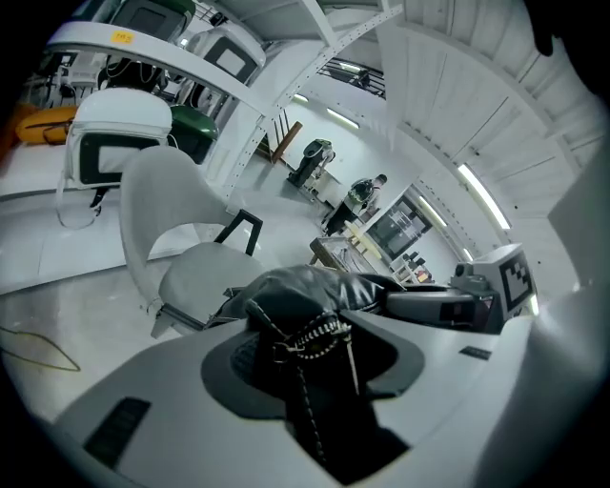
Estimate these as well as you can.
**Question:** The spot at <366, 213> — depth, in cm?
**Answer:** 381.4

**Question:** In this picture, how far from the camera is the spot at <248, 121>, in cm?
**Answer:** 76.1

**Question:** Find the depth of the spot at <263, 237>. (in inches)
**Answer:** 63.7

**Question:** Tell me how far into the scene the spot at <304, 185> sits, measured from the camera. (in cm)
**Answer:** 370.0

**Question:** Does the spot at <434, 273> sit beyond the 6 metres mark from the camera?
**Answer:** No.

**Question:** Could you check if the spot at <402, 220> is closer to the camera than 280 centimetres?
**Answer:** No.

